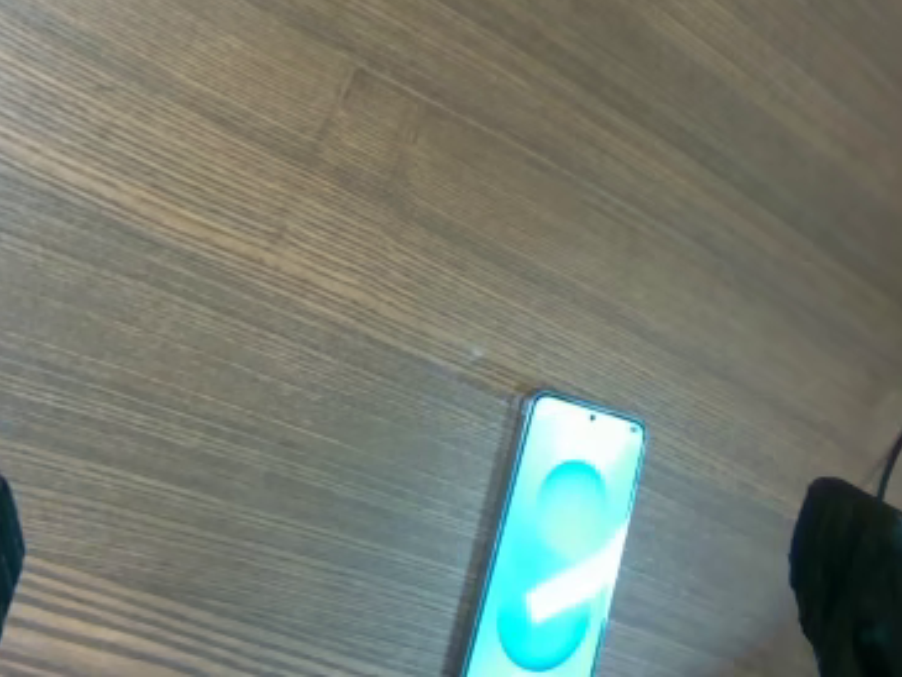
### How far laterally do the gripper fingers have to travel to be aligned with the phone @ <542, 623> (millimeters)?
56 mm right

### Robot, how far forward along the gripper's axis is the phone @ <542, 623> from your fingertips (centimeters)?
17.4 cm

